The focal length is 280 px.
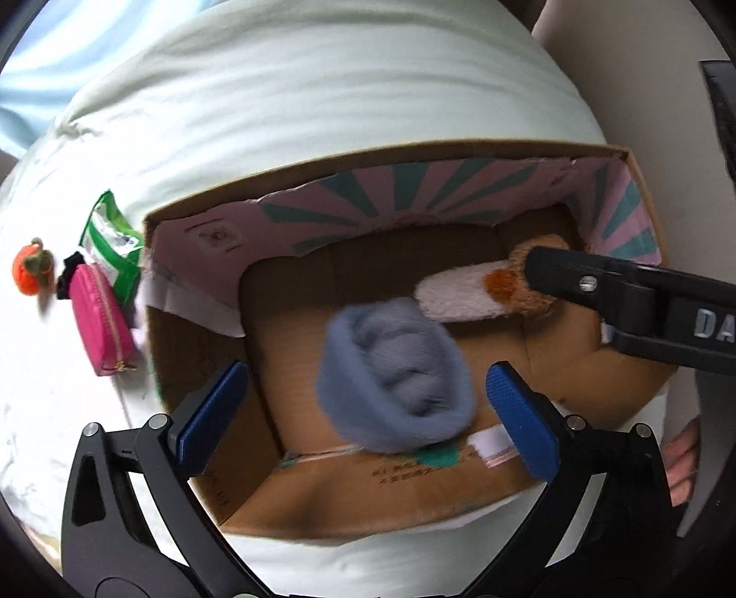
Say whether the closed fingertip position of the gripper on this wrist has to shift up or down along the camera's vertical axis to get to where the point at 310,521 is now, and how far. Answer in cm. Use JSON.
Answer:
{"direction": "down", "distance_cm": 8.2}

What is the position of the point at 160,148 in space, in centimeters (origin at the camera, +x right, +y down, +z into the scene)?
(-23.2, -15.1, 22.7)

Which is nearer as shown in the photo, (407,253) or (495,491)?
(495,491)

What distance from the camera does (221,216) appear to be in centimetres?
12.8

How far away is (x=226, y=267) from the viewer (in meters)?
0.177

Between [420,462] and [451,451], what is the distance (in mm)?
19

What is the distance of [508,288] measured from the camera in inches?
6.54

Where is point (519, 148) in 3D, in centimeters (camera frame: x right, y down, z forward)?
(7.7, -6.9, 11.9)

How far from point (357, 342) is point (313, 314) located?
0.063m

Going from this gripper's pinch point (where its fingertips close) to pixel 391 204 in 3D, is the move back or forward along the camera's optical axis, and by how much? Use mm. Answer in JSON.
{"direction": "forward", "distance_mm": 28}

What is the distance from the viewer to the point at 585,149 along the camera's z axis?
11.8cm

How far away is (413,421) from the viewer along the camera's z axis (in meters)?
0.130

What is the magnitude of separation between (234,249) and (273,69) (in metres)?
0.229

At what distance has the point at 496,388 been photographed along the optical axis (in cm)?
10.0

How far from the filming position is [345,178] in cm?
12.5

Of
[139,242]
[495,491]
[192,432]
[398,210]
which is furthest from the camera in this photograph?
[139,242]

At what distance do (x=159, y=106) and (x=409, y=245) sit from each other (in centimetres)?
35.8

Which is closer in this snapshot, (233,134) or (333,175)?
(333,175)

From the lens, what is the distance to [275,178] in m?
0.116

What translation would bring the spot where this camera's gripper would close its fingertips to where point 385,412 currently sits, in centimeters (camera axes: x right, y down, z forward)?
(0.9, 2.8, -0.2)

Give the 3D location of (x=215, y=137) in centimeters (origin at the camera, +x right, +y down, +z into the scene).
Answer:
(-15.3, -14.6, 22.7)

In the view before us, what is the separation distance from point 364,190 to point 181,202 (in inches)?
3.65

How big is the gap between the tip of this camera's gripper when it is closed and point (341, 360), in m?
0.017

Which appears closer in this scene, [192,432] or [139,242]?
[192,432]

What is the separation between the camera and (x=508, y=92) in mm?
239

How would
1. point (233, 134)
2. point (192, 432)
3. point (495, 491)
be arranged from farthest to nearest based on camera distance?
point (233, 134)
point (495, 491)
point (192, 432)

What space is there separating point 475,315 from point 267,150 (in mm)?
220
